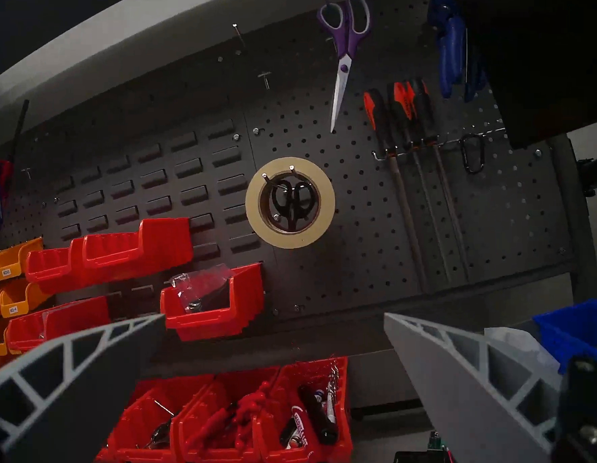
Where along the depth axis is point (504, 183), counting from the camera? Reply in plain English.
Answer: Roughly 0.483 metres from the viewpoint.
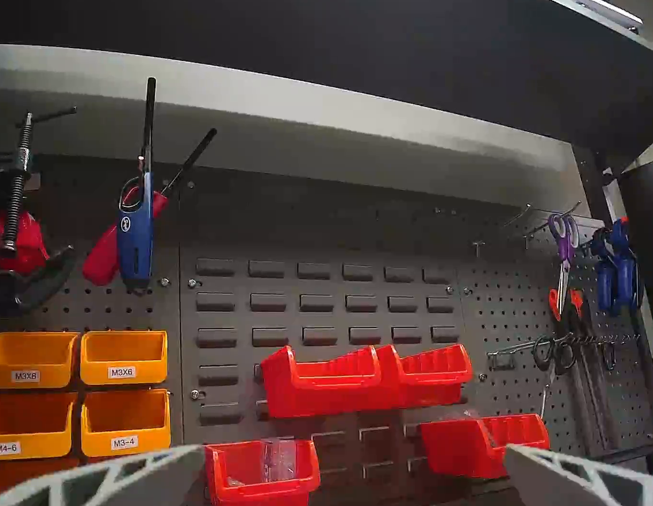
Where along the depth axis is point (155, 357), counting from the camera? Reply in plain English.
Answer: Roughly 0.549 metres from the viewpoint.
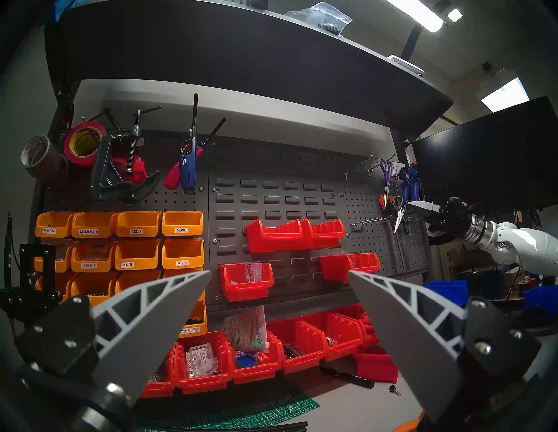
Where along the depth axis is point (316, 280), counting from the camera? Reply in plain English.
Answer: Roughly 0.670 metres from the viewpoint.
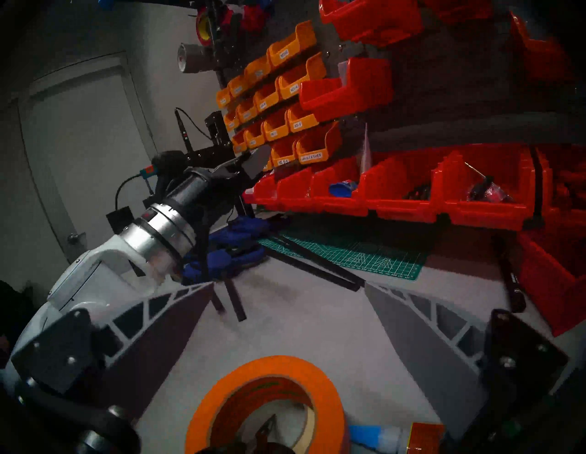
Where along the depth axis is point (354, 415), counting from the camera? Reply in plain English.
Answer: Roughly 0.170 metres from the viewpoint.
